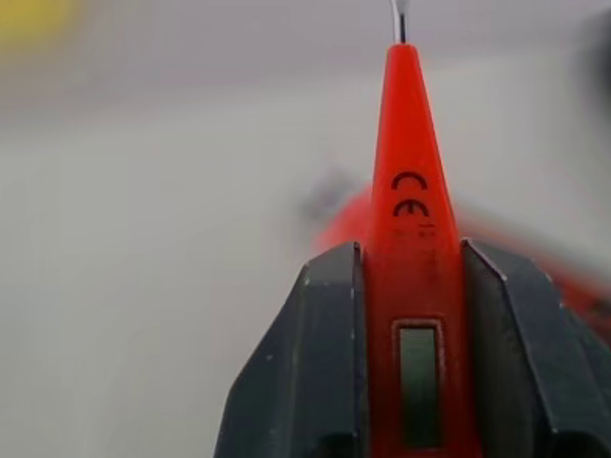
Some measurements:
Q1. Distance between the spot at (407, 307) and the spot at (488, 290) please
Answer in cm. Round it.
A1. 1 centimetre

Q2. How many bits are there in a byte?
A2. Eight bits

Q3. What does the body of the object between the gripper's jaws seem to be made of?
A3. It seems to be made of smooth plastic.

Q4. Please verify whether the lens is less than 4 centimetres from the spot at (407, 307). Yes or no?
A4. no

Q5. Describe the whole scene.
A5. A red-orange tool with a tapered body and a metal tip is between two dark gripper jaws, in front of a pale surface. The tool has a dark CE mark and a small greenish-grey window. Behind it are blurry shapes, including something red, a yellow patch at the top left and something dark at the top right.

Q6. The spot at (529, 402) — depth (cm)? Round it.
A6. 6 centimetres

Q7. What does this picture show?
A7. It shows a close-up of a tapered red-orange tool with a metal tip between two dark gripper jaws, with a blurry pale surface behind.

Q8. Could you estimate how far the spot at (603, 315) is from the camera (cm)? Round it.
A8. 16 centimetres

